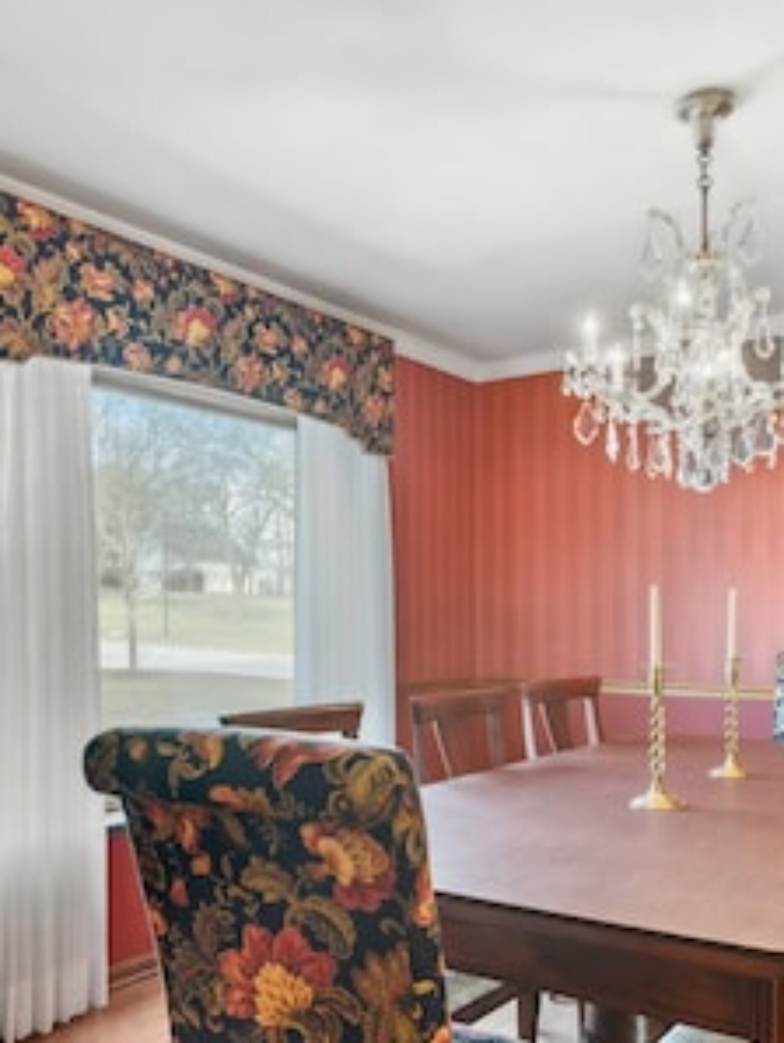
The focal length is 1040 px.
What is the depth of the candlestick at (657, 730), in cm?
219.5
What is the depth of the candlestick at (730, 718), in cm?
264.1
